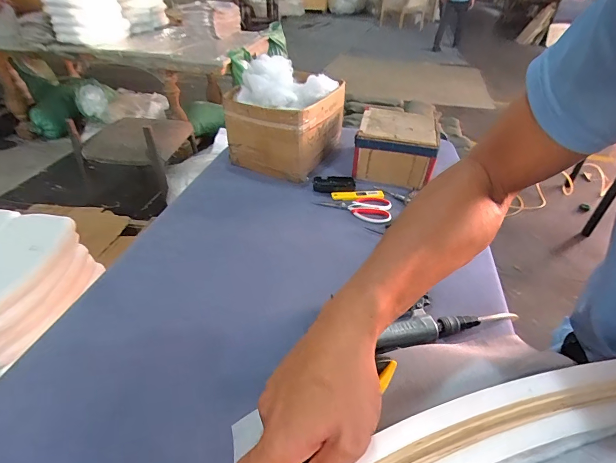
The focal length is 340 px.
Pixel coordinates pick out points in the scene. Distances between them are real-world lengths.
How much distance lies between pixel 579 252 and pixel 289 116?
1942mm

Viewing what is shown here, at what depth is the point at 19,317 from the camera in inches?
39.52

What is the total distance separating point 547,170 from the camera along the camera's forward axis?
0.291m

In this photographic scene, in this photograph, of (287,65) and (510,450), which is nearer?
(510,450)

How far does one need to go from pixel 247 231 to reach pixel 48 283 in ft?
2.495

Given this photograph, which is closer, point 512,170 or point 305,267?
point 512,170

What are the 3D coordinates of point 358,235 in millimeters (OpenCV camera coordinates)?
(113, 9, 772)

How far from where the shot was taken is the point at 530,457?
259 millimetres

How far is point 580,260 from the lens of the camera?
5.896ft

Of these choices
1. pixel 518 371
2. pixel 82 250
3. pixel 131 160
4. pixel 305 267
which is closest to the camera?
pixel 518 371

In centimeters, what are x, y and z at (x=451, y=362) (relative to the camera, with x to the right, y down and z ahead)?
(15.1, 13.8, 36.3)

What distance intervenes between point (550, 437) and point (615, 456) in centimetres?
3.8

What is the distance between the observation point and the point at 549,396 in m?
0.287

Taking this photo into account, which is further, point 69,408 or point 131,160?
point 131,160

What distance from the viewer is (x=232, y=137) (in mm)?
960

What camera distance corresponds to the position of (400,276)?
0.264 m

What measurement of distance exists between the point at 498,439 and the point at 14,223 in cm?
138.9

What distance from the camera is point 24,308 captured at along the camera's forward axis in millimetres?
1019

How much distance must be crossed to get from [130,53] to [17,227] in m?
1.617

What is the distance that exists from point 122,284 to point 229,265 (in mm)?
202

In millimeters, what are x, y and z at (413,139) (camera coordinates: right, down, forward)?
(271, -236, 881)

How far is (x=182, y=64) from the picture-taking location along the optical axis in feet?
7.503

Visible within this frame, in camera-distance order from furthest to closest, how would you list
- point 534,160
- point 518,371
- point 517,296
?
point 517,296, point 518,371, point 534,160
